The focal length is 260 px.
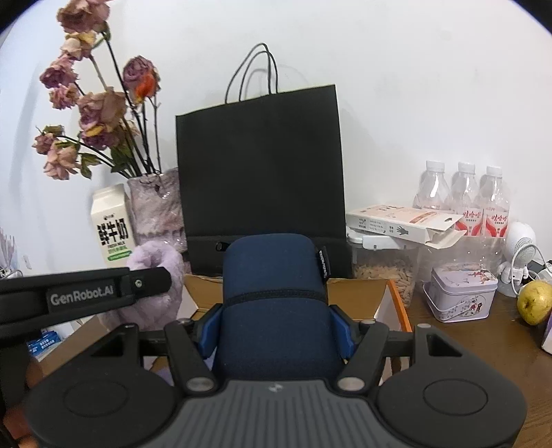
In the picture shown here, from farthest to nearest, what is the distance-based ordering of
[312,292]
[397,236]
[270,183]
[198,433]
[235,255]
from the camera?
[270,183] → [397,236] → [235,255] → [312,292] → [198,433]

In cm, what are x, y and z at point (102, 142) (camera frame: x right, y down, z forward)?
(-26.6, -16.2, 30.0)

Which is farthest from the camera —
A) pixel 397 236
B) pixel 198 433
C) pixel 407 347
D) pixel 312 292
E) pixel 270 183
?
pixel 270 183

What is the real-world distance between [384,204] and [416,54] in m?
0.29

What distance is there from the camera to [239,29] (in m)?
0.35

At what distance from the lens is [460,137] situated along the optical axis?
0.33 m

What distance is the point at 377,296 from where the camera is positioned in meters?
0.33

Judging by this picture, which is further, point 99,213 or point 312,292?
point 99,213

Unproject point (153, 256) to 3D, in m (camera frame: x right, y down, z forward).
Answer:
(-0.101, 0.006, 0.191)

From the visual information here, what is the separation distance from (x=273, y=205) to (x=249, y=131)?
0.355ft

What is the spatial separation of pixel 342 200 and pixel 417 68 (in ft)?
0.96

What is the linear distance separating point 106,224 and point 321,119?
394 millimetres

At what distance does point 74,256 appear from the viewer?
721 mm

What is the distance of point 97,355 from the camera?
0.06 meters

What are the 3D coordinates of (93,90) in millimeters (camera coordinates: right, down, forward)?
(-506, -437, 466)

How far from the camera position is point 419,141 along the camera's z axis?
35.7 cm

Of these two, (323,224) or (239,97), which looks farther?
(239,97)

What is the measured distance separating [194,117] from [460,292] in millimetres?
465

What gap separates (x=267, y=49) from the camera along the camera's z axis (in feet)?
1.17

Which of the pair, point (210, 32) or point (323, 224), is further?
point (210, 32)

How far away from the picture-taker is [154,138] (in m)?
0.47

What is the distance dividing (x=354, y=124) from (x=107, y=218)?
1.509 feet

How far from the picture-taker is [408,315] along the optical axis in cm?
34.5
